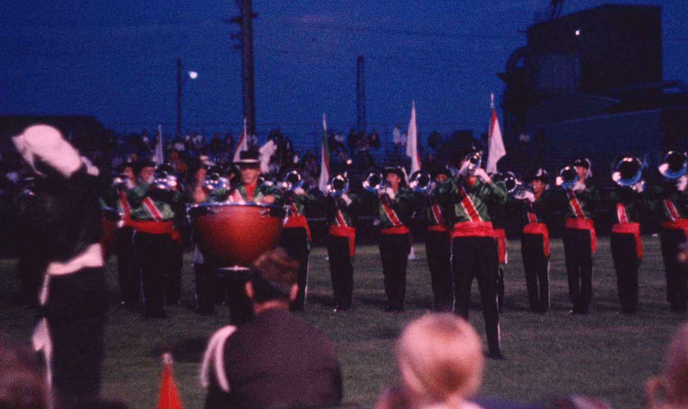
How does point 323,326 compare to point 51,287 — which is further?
point 323,326

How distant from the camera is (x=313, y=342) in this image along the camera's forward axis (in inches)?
178

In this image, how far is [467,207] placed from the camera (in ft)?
38.9

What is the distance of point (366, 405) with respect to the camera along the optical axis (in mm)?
7877

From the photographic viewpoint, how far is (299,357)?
4433 mm

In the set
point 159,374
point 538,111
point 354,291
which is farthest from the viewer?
point 538,111

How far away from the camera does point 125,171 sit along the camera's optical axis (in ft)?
51.5

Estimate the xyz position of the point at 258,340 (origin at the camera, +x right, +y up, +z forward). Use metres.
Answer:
(-0.37, -0.59, 4.46)

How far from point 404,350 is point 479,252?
7.80 metres

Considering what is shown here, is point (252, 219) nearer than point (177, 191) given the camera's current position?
Yes

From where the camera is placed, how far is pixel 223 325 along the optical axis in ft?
44.5

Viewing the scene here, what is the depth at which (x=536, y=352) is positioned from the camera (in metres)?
10.7

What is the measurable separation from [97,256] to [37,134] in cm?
78

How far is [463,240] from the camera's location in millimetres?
10928

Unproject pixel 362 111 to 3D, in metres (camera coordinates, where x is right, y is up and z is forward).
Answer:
(1.42, 6.94, 76.48)

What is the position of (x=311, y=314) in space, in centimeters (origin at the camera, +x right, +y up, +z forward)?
(-48, -161, 1485)

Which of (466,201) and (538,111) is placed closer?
(466,201)

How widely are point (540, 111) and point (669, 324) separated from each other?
163 ft

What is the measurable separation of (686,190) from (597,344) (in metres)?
5.31

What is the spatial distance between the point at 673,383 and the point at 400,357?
845 millimetres

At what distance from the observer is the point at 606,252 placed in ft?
86.2

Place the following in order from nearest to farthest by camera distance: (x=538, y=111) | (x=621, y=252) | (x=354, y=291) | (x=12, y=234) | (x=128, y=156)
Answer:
(x=621, y=252), (x=354, y=291), (x=12, y=234), (x=128, y=156), (x=538, y=111)

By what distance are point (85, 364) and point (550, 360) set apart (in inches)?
217
